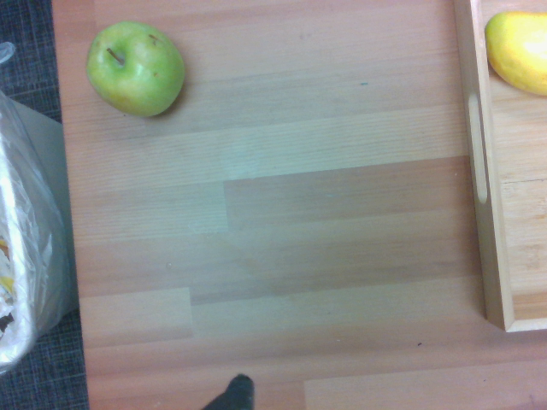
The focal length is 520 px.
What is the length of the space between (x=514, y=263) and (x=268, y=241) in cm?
20.3

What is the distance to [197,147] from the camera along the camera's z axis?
1.460 feet

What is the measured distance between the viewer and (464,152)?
440 millimetres

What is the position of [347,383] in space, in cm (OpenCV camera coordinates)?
(6.0, 15.2, 43.2)

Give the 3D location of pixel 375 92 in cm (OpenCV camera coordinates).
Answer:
(8.6, -9.2, 44.5)

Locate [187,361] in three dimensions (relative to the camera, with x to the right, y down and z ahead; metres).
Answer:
(-0.073, 0.135, 0.436)

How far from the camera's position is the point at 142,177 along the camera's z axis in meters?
0.445

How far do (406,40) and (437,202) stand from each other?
5.56 inches

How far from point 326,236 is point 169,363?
169 millimetres

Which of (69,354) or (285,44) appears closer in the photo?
(285,44)

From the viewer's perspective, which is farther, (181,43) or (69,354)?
(69,354)

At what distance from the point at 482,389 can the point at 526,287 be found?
9.1 cm

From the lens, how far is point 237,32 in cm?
44.8

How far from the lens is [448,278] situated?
43.5 centimetres

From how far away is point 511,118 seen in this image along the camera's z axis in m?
0.435

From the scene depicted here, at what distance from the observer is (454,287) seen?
0.435 metres

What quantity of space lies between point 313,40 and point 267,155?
106 mm

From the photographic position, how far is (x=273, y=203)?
442mm

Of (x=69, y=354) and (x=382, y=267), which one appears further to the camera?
(x=69, y=354)

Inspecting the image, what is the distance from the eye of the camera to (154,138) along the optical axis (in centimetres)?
44.6

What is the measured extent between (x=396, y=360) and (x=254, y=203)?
17.6 cm
